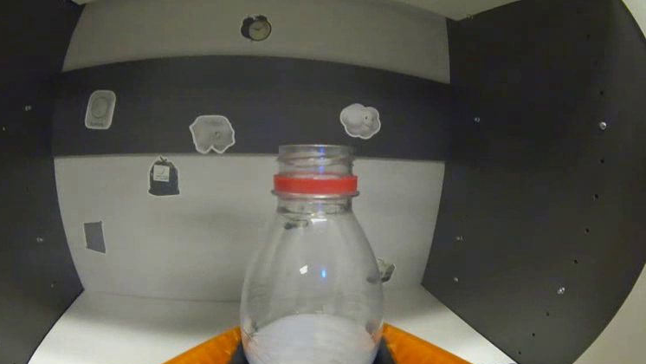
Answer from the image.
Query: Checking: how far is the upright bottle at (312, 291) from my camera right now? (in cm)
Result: About 8.5 centimetres.
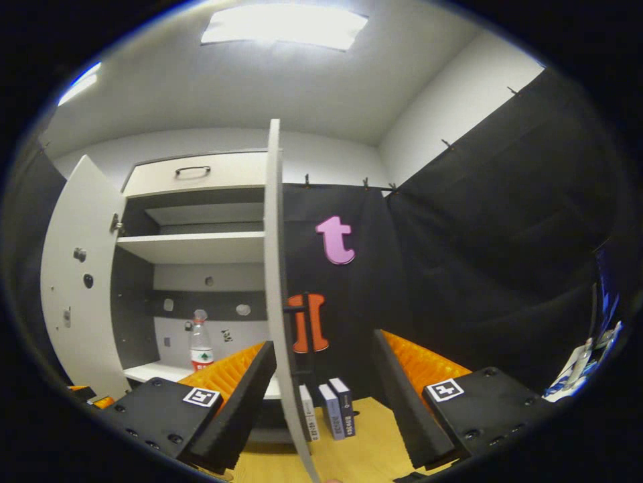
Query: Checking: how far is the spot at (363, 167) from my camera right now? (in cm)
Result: About 249.3 centimetres.
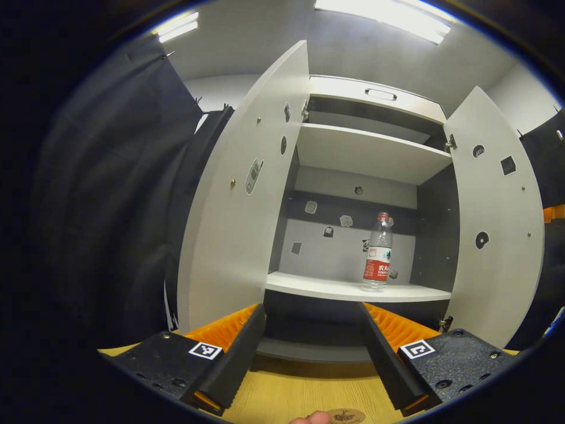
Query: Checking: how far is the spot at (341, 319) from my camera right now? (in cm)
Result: About 54.2 centimetres.
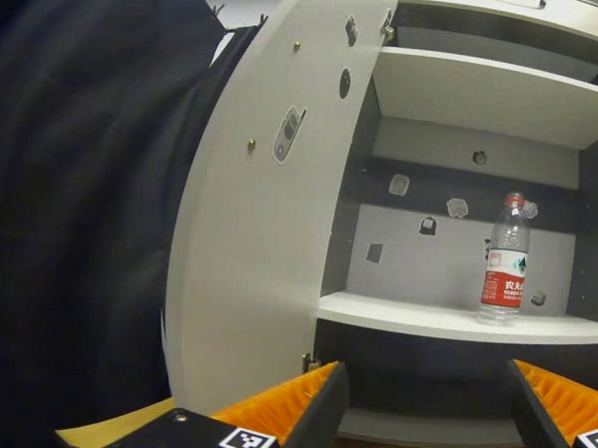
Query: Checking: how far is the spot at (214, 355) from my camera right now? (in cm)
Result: About 19.3 centimetres.
